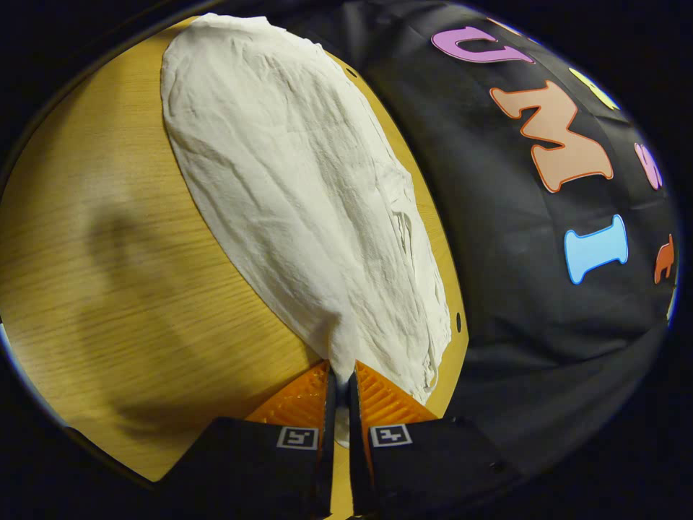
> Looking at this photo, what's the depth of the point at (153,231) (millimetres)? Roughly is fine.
73 millimetres from the camera.
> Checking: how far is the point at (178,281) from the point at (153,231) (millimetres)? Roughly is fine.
Best guess: 28 millimetres.
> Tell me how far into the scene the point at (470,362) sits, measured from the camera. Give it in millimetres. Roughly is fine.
I'd estimate 694 millimetres.
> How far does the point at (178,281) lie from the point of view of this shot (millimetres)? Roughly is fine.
I'd say 80 millimetres.
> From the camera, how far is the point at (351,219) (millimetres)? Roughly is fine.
It's about 185 millimetres away.
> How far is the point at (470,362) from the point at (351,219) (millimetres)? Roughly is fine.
The distance is about 829 millimetres.
